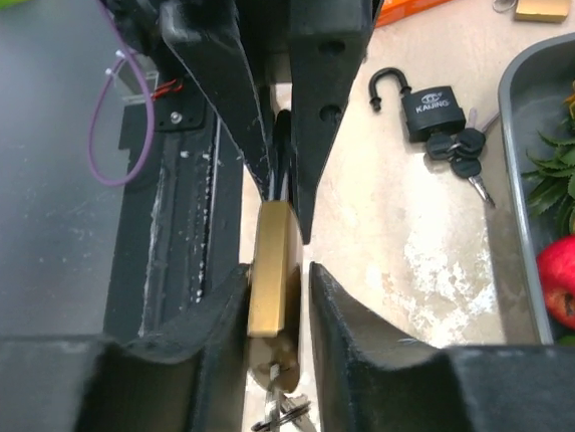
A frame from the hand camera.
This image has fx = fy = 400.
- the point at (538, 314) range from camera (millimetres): 290
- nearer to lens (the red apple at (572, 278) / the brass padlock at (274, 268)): brass padlock
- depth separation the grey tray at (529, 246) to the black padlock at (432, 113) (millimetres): 94
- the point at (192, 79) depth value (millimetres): 503
